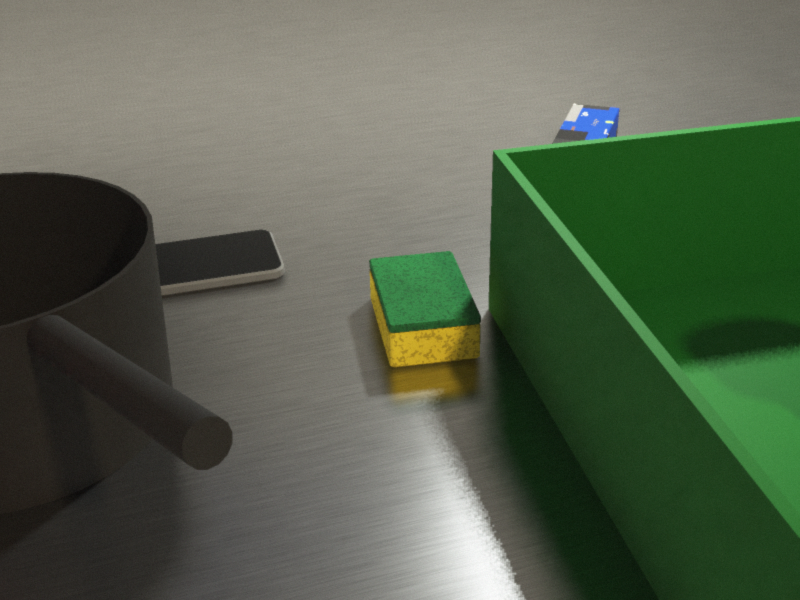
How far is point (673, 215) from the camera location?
73.7cm

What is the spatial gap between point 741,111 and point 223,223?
0.540 m

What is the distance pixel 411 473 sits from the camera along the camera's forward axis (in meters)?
0.597

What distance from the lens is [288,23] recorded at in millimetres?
1357

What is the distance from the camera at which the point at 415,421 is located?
638 mm

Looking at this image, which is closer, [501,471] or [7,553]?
[7,553]

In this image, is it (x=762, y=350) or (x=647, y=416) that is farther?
(x=762, y=350)

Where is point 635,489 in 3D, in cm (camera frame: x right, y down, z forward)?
(11.6, 9.4, 52.5)

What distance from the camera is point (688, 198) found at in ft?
2.403

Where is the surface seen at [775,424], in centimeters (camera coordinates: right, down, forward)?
(22.1, 7.3, 62.5)

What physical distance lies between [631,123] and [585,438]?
0.535 meters

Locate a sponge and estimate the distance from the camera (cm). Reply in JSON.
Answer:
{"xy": [424, 309], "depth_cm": 68.6}

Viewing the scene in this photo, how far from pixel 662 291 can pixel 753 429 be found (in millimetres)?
161

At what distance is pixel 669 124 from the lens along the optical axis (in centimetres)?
103.9

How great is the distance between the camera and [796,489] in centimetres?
57.6

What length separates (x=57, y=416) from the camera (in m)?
0.560

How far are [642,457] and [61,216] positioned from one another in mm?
405

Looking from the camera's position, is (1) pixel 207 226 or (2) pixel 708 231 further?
(1) pixel 207 226
